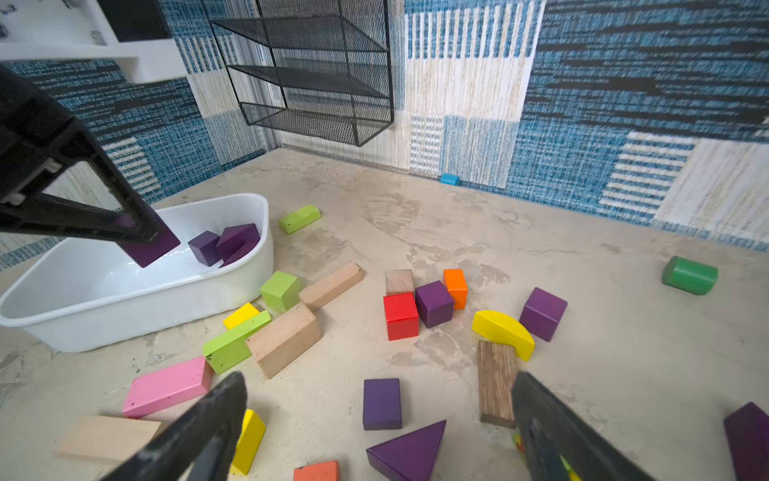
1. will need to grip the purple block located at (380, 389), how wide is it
1.1 in
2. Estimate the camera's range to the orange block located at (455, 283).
11.1 in
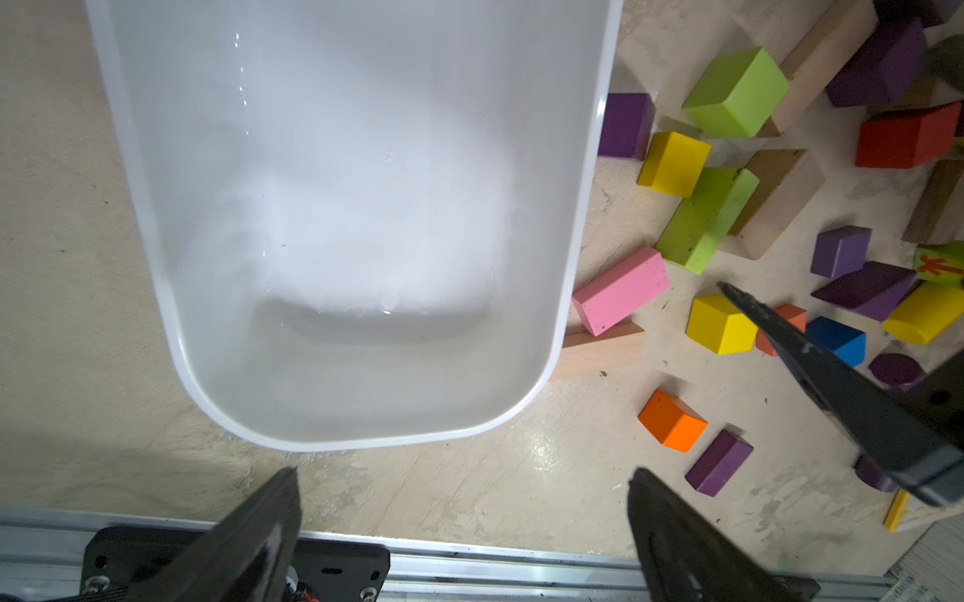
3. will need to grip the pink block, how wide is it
1.3 in
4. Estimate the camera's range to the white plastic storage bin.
6.8 in
